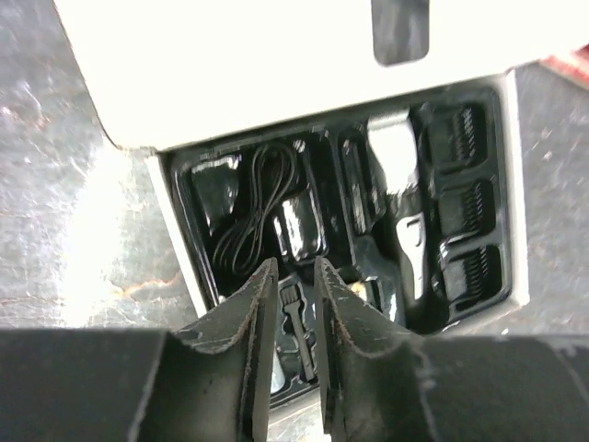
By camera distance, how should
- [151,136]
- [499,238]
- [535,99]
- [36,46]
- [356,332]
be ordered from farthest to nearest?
[535,99], [499,238], [36,46], [151,136], [356,332]

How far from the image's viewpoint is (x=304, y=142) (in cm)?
26.3

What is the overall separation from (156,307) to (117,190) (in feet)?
0.31

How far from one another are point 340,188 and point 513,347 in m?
0.23

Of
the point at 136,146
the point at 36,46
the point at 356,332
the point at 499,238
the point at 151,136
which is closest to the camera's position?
the point at 356,332

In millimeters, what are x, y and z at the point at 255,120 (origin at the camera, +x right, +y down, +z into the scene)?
(-26, -61, 215)

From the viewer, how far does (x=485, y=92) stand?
0.907ft

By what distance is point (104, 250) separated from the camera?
258 mm

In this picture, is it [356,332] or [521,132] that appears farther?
[521,132]

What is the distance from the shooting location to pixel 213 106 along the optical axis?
8.02 inches

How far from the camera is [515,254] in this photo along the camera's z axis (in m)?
0.31

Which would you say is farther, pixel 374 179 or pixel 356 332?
pixel 374 179

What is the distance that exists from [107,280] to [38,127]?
0.369 feet

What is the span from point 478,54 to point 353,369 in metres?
0.27

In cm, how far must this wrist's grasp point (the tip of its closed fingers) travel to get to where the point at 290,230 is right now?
12.5

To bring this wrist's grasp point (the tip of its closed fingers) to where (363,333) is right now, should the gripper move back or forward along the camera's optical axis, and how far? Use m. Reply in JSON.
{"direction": "back", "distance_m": 0.072}

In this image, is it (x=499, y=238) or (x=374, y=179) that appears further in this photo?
(x=499, y=238)

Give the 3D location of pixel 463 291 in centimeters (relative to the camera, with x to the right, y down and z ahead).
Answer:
(14.5, 6.1, 31.8)

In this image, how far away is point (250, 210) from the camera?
0.26m

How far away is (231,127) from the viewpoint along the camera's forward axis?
0.693 feet

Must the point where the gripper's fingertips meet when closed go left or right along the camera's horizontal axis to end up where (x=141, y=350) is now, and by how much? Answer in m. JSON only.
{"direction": "left", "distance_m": 0.016}

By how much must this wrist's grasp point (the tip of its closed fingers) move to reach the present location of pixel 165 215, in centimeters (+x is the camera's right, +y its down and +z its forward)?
(-7.7, -2.2, 6.0)

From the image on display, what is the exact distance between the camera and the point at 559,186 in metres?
0.40

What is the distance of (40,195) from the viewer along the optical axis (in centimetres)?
23.9

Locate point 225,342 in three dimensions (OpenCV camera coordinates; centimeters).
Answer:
(-1.5, 2.4, 7.2)

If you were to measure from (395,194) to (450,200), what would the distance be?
0.185ft

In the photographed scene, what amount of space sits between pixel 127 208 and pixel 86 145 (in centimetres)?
4.9
